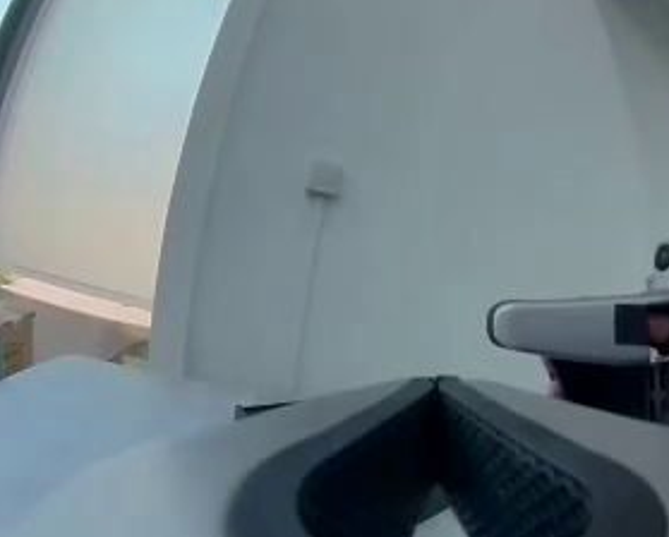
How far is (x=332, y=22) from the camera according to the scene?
900mm

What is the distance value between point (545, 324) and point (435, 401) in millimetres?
83

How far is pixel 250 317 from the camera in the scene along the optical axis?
97.3 centimetres

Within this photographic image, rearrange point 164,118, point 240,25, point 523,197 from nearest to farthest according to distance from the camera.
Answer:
point 240,25, point 523,197, point 164,118

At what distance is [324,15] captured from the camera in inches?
35.31

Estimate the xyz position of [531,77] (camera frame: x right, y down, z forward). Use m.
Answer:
(0.637, -0.631, 0.969)

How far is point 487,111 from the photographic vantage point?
97.0 centimetres

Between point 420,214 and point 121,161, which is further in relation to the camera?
point 121,161

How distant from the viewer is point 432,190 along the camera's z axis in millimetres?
982

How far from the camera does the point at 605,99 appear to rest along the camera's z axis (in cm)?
100.5

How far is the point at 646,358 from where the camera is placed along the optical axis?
4.94 inches

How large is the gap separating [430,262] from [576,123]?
74.2 cm

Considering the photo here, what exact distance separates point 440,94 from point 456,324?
2.277 ft

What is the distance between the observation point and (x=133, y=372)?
0.788m

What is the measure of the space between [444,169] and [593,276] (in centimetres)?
68.3

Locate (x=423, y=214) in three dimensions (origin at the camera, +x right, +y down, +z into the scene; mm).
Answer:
(246, -150, 987)

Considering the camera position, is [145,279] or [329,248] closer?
[329,248]

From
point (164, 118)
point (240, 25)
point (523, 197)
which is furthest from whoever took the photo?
point (164, 118)

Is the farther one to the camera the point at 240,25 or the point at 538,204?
the point at 538,204

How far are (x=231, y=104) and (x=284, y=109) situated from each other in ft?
0.461

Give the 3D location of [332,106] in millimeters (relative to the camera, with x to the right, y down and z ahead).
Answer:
(-19, -437, 930)

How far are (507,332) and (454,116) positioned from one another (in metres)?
0.970

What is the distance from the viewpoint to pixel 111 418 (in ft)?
1.944
